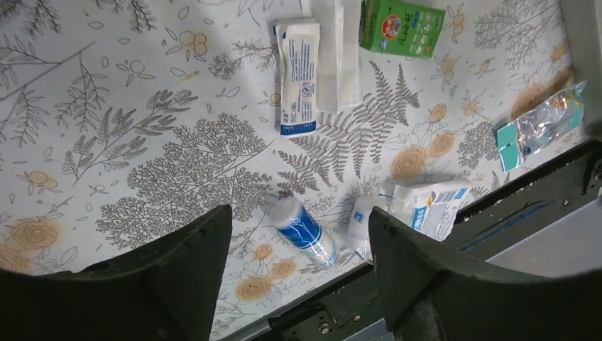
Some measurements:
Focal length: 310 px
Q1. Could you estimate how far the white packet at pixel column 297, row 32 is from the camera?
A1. 202 millimetres

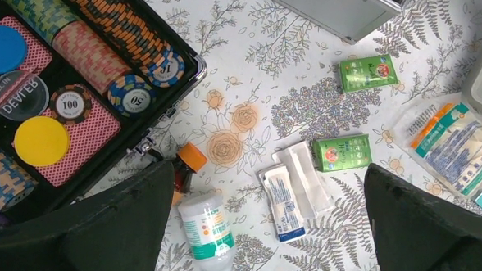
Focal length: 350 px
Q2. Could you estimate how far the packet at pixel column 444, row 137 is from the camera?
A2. 414 millimetres

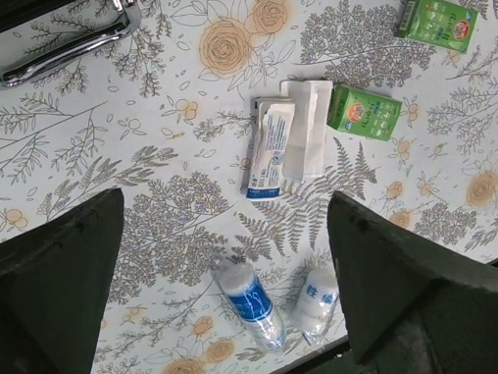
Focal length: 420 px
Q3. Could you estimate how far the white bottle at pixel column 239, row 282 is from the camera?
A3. 345 millimetres

